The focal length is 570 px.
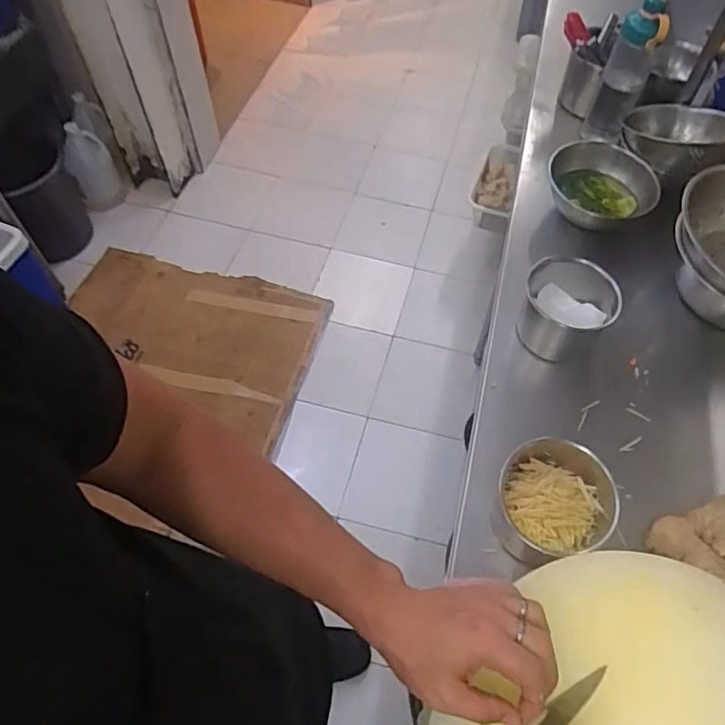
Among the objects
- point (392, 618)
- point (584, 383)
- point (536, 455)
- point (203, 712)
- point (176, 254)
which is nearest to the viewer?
point (203, 712)

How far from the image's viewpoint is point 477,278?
1.795 metres

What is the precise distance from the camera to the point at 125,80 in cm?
171.8

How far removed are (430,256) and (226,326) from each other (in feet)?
2.291

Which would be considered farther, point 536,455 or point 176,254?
point 176,254

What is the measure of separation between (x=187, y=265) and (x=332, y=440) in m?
0.799

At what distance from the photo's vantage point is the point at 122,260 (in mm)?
1907

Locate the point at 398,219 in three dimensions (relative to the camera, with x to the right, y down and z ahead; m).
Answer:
(0.134, -0.516, 2.029)

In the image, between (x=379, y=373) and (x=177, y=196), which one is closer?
(x=379, y=373)

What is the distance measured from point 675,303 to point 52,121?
1842mm

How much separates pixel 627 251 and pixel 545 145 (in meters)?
0.289

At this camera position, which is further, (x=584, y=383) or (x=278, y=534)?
(x=584, y=383)

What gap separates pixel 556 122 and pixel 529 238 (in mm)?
322

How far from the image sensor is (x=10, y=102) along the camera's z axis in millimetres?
1763

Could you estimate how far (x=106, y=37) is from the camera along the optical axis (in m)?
1.614

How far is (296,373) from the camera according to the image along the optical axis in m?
1.686

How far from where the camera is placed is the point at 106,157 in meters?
1.898

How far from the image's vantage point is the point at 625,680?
0.445m

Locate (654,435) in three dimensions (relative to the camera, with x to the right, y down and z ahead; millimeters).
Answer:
(376, 93, 695)

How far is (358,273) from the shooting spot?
73.27 inches

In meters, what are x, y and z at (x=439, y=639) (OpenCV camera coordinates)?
(0.056, 0.198, 0.403)

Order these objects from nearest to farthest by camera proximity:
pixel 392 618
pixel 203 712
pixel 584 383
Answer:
pixel 203 712
pixel 392 618
pixel 584 383

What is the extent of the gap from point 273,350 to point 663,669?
139.3cm
